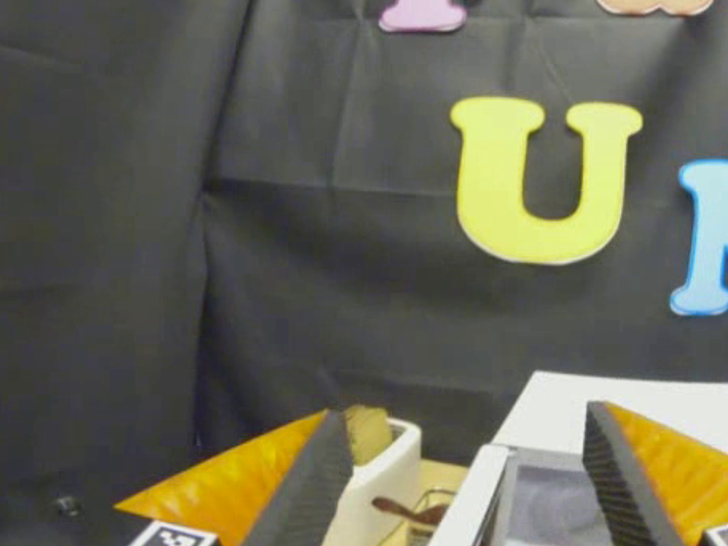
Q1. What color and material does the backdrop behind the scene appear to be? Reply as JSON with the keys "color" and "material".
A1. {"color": "black", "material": "fabric"}

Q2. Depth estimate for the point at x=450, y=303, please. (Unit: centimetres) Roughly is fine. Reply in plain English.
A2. The point at x=450, y=303 appears at a camera distance of 91 centimetres.

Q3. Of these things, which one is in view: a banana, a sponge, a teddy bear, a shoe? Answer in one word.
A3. Sponge

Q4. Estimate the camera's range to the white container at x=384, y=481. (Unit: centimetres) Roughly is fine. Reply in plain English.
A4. The white container at x=384, y=481 lies at roughly 64 centimetres from the camera.

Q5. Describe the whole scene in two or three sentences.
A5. Colorful cut-out letters hang on a dark, creased backdrop, with some of them cut off by the edges of the photo. Below them are several white objects, including a holder with a yellowish sponge-like block in it, next to something brown and a bit of thin metal wire. Two orange and dark grey gripper fingers reach in from the bottom corners.

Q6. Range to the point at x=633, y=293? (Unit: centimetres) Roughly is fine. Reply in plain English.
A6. Judging by eye, the point at x=633, y=293 is 81 centimetres from the camera.

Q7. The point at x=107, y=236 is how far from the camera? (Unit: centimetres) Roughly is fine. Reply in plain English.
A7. The point at x=107, y=236 sits 83 centimetres from the camera.

